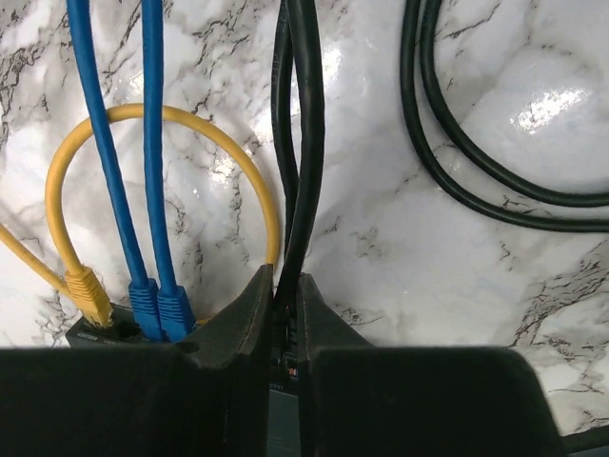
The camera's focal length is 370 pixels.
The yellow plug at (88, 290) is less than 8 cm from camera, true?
No.

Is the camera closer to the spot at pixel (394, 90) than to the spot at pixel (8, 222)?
Yes.

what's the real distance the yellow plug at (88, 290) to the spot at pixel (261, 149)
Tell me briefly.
Roughly 10.2 cm.

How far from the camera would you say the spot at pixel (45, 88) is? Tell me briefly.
The depth is 17.3 cm.

